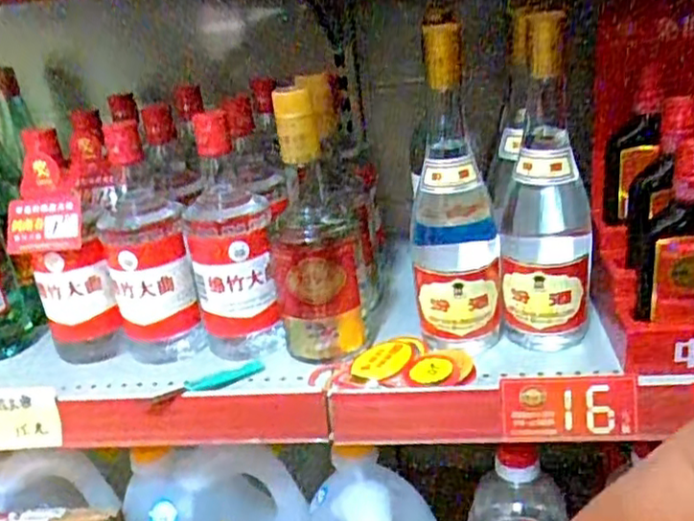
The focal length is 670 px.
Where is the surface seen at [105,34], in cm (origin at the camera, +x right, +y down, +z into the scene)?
(-25.8, -24.2, 72.2)

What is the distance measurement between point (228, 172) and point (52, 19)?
322mm

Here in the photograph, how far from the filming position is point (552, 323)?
0.576m

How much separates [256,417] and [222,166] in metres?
0.221

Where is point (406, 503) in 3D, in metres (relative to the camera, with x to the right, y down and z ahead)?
(0.056, 0.226, 0.628)

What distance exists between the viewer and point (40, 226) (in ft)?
1.955

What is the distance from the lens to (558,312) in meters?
0.569

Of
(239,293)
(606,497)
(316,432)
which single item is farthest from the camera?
(239,293)

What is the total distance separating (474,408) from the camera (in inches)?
20.45

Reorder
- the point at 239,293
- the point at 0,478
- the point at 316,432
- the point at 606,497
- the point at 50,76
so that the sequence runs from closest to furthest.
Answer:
the point at 606,497, the point at 316,432, the point at 239,293, the point at 0,478, the point at 50,76

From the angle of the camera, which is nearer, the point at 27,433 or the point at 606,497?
the point at 606,497

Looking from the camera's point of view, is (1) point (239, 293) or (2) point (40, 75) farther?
(2) point (40, 75)

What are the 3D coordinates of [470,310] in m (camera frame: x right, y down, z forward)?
(0.104, 0.042, 0.569)

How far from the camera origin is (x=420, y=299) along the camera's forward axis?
58.4 cm

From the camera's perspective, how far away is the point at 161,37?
26.46 inches

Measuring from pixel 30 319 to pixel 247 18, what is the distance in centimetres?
40.2

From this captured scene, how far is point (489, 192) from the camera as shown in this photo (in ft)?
1.887

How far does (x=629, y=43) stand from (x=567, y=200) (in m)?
0.230

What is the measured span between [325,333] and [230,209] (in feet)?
0.453

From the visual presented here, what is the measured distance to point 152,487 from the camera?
0.654 metres

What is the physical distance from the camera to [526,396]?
51.1 cm

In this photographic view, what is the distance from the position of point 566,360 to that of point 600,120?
8.25 inches
